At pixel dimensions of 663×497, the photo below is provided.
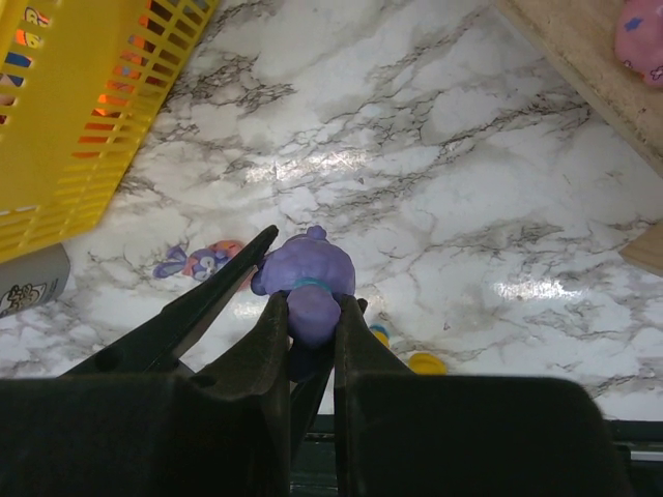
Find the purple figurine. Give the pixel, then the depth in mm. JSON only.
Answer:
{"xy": [306, 271], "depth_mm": 149}

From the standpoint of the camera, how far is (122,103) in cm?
39.8

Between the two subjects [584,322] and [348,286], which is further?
[584,322]

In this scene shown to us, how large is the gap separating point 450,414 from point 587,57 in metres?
0.221

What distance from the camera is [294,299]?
131 millimetres

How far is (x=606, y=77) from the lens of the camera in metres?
0.191

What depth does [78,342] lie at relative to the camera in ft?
1.829

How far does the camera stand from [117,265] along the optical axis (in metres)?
0.521

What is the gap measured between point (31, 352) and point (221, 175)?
0.400 meters

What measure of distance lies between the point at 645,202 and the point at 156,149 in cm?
52.3

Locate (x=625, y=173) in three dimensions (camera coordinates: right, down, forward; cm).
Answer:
(27.8, -7.4, 38.4)

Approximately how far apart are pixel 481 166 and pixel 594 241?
0.440ft

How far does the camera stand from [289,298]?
13.4 cm

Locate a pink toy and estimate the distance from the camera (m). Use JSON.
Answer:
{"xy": [637, 42], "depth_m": 0.167}

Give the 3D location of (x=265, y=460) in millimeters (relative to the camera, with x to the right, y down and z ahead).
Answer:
(-12, 36, 70)

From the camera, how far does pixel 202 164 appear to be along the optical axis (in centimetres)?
47.2

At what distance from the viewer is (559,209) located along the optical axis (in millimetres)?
402

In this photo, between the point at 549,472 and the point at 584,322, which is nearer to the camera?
the point at 549,472

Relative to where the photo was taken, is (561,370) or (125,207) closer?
(561,370)
